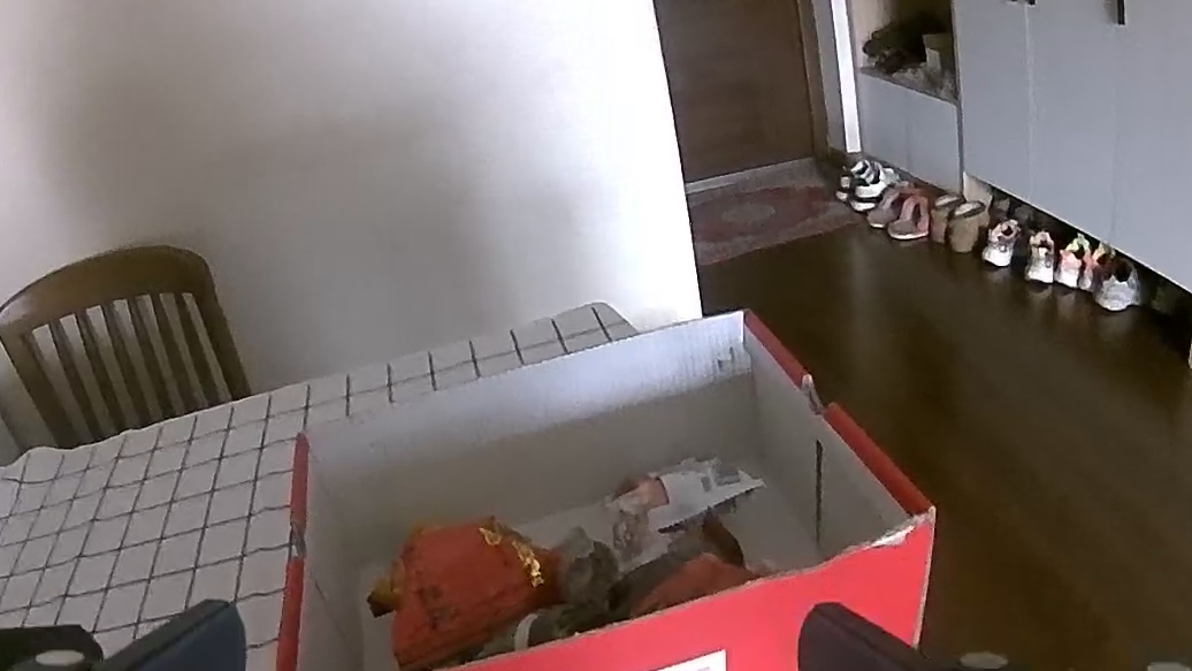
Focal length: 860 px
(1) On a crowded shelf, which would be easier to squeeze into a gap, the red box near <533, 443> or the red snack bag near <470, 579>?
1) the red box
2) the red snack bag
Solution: 2)
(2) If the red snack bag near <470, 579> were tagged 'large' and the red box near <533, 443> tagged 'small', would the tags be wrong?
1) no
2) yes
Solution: 2)
